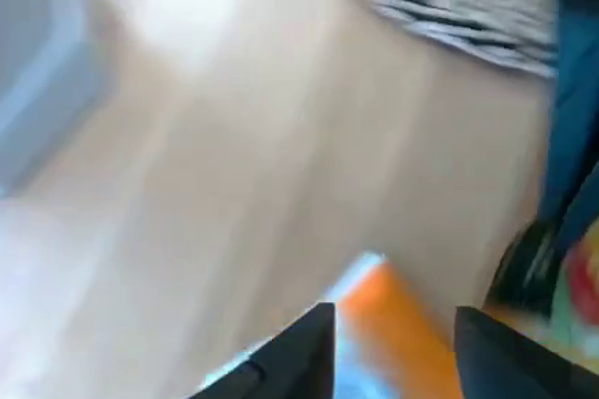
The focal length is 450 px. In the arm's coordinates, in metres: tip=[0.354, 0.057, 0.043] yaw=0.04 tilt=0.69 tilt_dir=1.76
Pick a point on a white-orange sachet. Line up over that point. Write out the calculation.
White-orange sachet: pixel (395, 361)
Spot straight below the gripper: (408, 344)
Offset right in the image ≈ -0.004 m
Offset up in the image ≈ -0.005 m
Image right, in the arm's axes = (cos(yaw), sin(yaw)) = (cos(0.04), sin(0.04)) = (0.999, 0.040)
Image up, in the arm's axes = (-sin(yaw), cos(yaw)) = (-0.040, 0.999)
Move = offset right · image right + offset up · image up = -0.004 · (0.999, 0.040) + (-0.005) · (-0.040, 0.999) = (-0.004, -0.005) m
Target = tip + move = (0.354, 0.057) + (-0.004, -0.005) = (0.350, 0.052) m
Distance to move = √((-0.004)² + (-0.005)²) = 0.006 m
Already lined up (within 0.02 m)? 0.006 < 0.02, so yes
